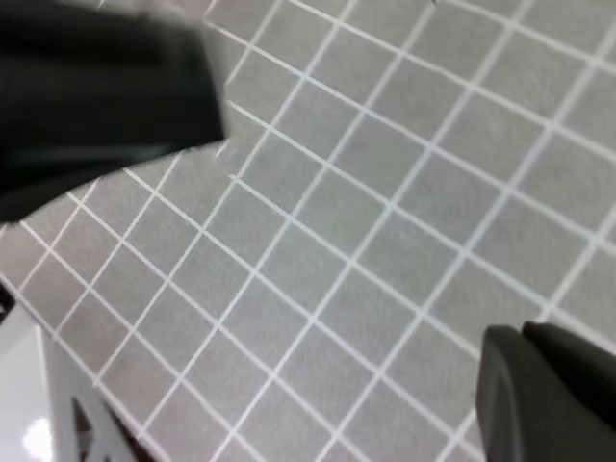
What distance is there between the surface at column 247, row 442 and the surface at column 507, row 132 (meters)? approx 0.222 m
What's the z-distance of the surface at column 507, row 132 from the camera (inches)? 12.4 in.
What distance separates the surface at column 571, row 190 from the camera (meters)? Around 0.297 m.
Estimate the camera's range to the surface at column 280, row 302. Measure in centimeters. 34.3 cm from the camera.
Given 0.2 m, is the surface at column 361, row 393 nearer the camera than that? no
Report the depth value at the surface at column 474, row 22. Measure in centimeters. 33.4 cm or so.
